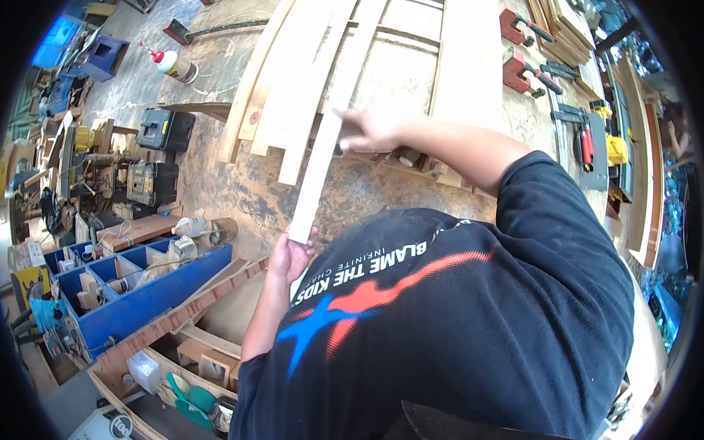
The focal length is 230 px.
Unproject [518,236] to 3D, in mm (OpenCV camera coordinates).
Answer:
(186, 16, 209)

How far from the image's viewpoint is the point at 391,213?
1.214 feet

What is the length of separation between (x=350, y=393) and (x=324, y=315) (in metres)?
0.099

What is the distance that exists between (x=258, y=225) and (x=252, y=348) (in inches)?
45.76

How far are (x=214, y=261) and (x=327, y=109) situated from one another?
1176 millimetres

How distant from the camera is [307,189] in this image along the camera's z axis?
48.5 cm

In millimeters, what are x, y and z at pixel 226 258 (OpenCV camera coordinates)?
(-825, 248, 1349)

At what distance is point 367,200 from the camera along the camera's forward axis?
4.604 feet

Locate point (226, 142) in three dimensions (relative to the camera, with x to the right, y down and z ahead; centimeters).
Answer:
(-29.5, -18.5, 46.8)

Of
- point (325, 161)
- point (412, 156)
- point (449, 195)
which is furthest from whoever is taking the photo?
point (449, 195)

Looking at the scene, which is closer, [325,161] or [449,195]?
[325,161]

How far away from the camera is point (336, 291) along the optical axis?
0.270 meters

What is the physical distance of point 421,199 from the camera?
4.521 feet

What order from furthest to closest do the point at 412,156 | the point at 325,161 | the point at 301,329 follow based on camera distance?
the point at 412,156
the point at 325,161
the point at 301,329

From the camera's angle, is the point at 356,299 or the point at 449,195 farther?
the point at 449,195

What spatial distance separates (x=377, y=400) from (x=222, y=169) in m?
1.658

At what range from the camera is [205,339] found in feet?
2.465

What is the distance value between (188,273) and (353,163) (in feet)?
3.750

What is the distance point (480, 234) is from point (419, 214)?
5.49 inches

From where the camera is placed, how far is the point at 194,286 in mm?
998

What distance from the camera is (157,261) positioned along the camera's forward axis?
0.814 meters

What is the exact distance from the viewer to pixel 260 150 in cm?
47.8

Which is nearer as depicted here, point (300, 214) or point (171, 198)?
point (300, 214)
